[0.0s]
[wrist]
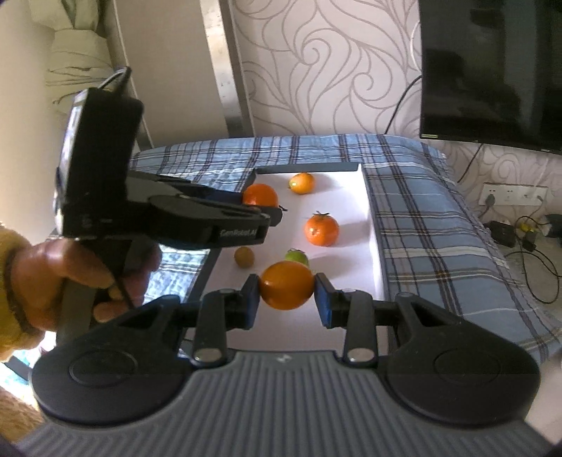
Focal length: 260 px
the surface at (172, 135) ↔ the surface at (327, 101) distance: 459 millimetres.
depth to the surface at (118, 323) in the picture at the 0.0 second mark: 62 millimetres.
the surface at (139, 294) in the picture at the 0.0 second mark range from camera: 154 millimetres.
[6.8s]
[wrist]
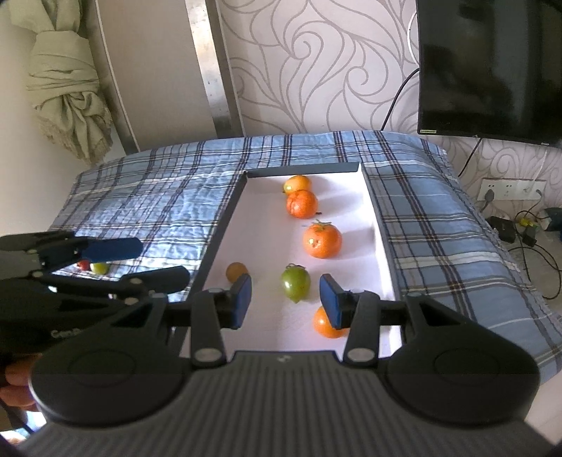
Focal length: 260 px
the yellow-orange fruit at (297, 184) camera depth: 352 millimetres.
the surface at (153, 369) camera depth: 46 millimetres.
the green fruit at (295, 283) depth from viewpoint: 222 millimetres.
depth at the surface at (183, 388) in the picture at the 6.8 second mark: 43 millimetres.
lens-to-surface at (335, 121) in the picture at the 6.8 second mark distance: 635 millimetres.
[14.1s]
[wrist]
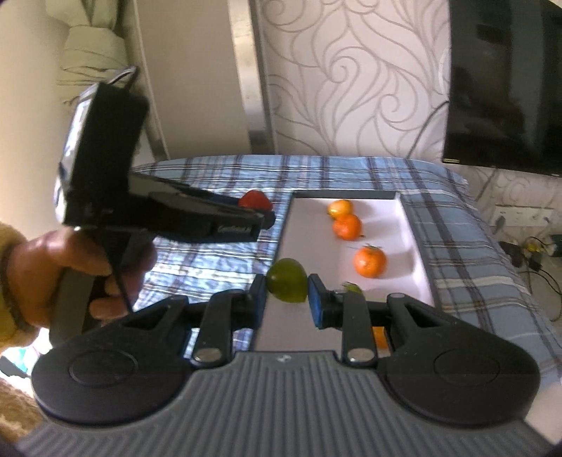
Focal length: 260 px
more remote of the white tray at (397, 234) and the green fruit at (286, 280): The white tray.
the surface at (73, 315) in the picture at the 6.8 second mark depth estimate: 80 millimetres.
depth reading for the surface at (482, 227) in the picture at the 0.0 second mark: 334 millimetres.
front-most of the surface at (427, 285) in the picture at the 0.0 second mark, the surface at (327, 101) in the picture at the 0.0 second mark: The surface at (427, 285) in the picture at the 0.0 second mark.
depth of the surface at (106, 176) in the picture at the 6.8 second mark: 556 millimetres.
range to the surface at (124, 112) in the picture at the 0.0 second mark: 99 millimetres.
